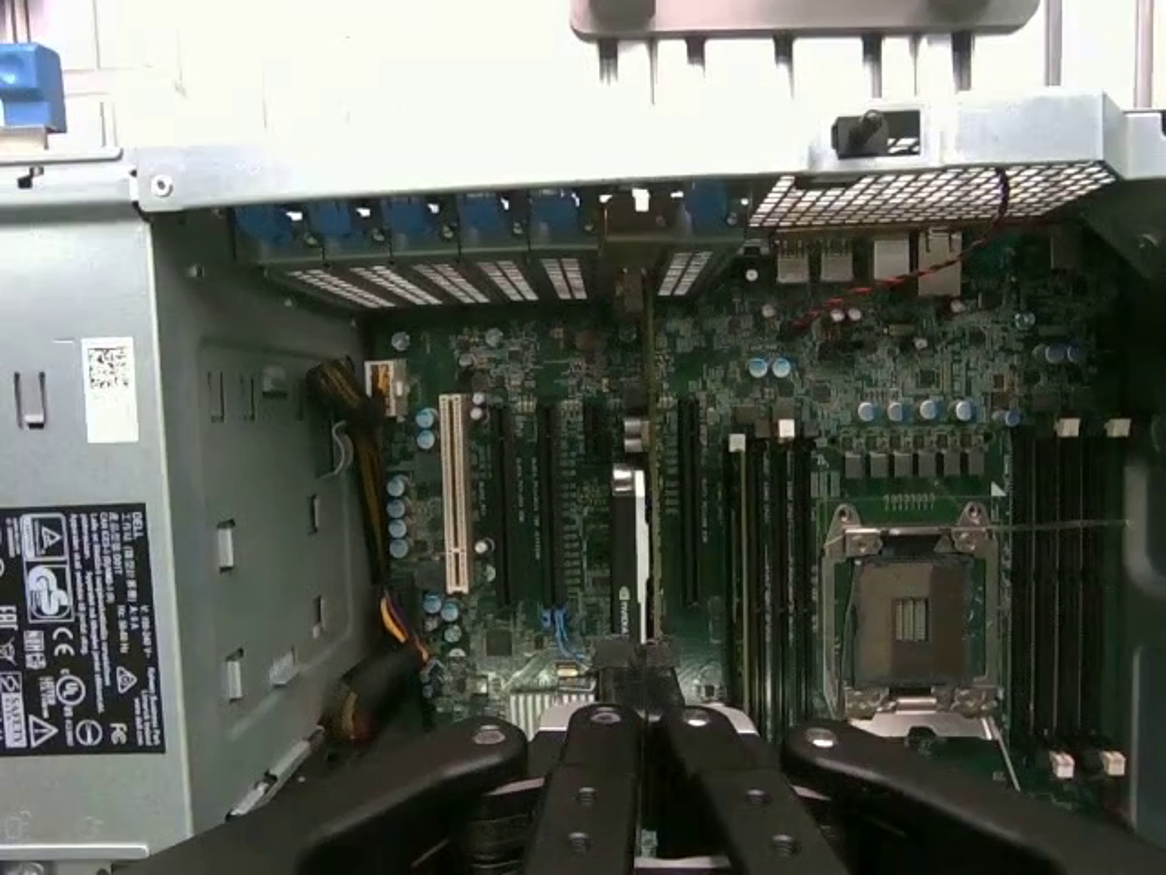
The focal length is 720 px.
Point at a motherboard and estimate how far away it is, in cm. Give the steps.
Position in the image: (835, 487)
Endpoints: (391, 537), (1119, 518)
Apparent span = √((1119 − 391)² + (537 − 518)²) = 728 px
Actual span ≈ 31.7 cm
Distance = focal length × actual span / apparent span = 720 × 31.7 / 728 = 31.4 cm
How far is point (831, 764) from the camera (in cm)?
9.5
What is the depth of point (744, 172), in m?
0.162
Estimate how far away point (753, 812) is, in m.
0.082
